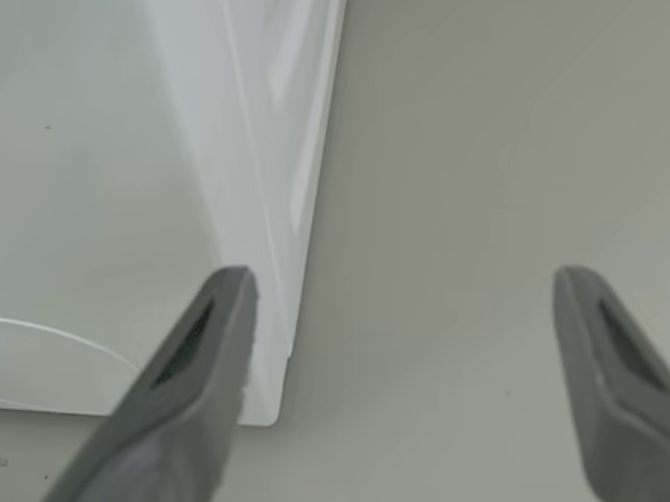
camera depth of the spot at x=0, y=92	9 inches
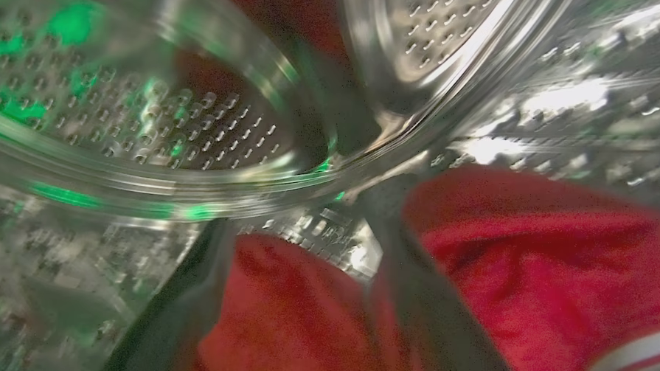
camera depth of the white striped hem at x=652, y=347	6 inches
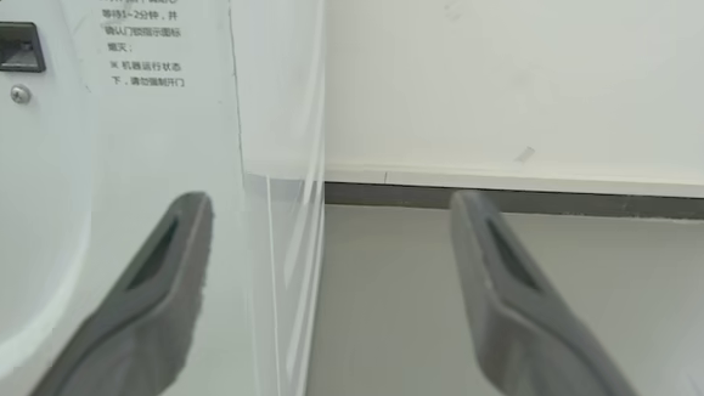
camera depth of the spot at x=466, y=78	35 inches
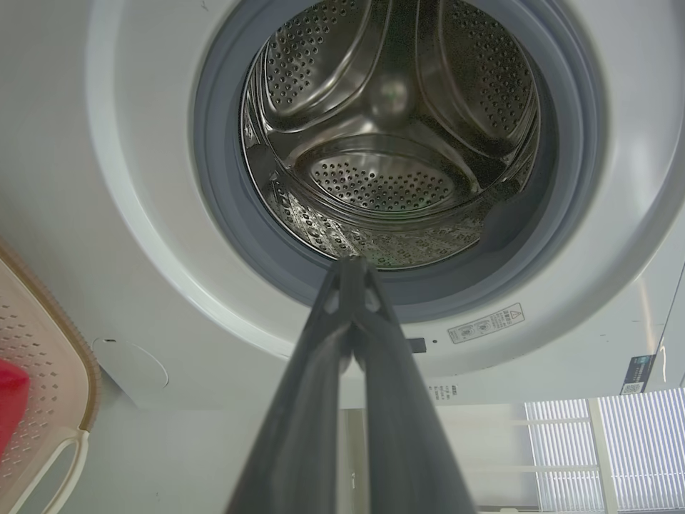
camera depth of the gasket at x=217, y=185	14 inches
